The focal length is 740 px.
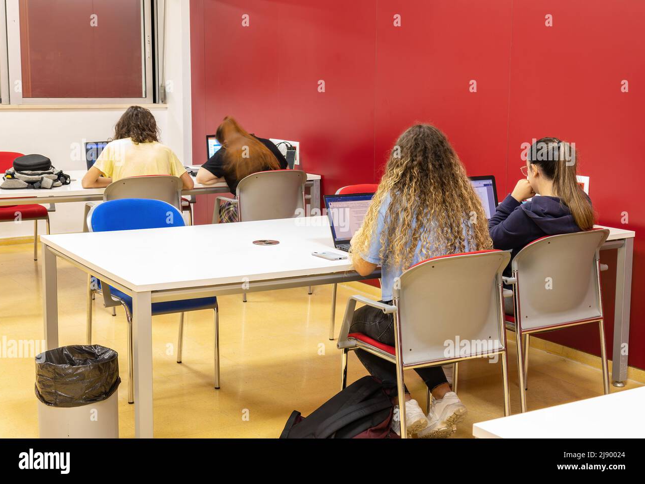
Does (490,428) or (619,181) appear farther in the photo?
(619,181)

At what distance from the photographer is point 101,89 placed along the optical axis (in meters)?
7.39

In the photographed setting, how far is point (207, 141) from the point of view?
603 centimetres

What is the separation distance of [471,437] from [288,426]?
77cm

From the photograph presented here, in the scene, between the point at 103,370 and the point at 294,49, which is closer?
the point at 103,370

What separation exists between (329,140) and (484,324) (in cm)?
318

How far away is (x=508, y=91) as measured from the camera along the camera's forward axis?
13.8 ft

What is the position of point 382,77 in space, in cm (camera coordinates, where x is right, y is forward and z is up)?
(41, 511, 113)

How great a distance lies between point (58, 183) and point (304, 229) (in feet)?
6.59

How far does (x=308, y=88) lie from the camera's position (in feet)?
19.1

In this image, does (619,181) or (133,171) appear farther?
(133,171)

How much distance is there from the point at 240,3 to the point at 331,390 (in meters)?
4.24

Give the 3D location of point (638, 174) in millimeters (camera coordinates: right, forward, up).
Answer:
(1535, 3593, 329)

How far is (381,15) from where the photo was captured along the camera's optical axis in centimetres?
509

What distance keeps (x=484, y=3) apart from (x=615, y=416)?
3.38 m

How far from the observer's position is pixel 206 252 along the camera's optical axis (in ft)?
9.78

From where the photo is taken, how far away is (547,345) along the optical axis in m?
4.14

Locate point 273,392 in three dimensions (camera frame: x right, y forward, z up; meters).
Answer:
(-0.23, 3.47, -0.70)

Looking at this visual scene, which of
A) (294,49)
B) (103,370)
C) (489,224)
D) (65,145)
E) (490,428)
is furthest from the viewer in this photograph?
(65,145)

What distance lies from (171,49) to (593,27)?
4.85m

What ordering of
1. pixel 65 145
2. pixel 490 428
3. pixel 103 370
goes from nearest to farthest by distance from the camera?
1. pixel 490 428
2. pixel 103 370
3. pixel 65 145

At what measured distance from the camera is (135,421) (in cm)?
243

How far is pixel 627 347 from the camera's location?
3603mm
